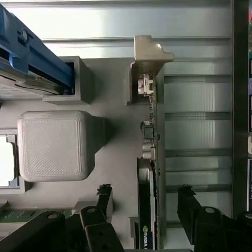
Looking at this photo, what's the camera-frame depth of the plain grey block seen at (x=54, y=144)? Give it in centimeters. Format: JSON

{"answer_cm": 8.4}

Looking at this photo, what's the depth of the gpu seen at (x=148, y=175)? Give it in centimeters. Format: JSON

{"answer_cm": 15.1}

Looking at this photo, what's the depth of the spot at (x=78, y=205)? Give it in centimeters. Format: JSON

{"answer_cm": 21.7}

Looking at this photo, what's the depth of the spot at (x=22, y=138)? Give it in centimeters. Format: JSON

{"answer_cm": 8.5}

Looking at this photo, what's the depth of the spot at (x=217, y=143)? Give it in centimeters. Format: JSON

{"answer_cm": 22.7}

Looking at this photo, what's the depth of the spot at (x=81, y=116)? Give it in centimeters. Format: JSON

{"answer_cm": 8.5}

